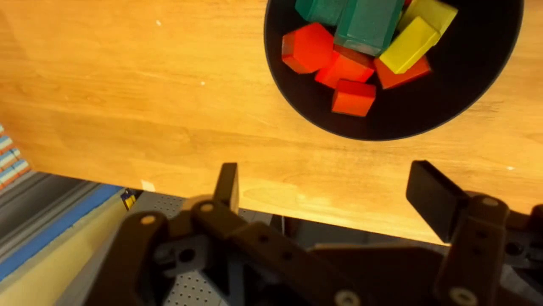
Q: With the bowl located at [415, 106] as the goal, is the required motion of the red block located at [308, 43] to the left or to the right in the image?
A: right
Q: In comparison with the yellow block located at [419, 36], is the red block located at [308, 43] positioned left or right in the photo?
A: left
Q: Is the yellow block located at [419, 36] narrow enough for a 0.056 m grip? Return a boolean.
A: True
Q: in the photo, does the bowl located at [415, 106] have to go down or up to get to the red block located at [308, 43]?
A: up
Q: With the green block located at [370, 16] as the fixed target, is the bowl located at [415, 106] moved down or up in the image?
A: up
